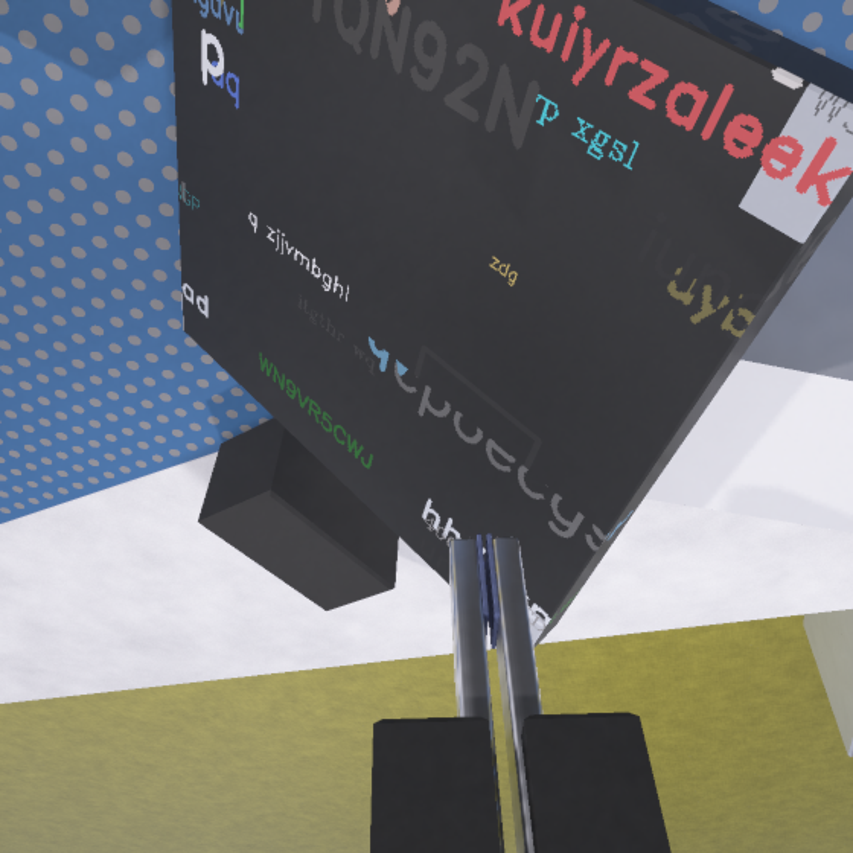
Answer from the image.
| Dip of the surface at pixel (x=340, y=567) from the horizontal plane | 0 deg |
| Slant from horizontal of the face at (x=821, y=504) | 0 deg |
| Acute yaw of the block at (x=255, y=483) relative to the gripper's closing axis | 57 deg |
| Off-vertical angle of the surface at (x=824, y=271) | 0 deg |
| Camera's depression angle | 43 deg |
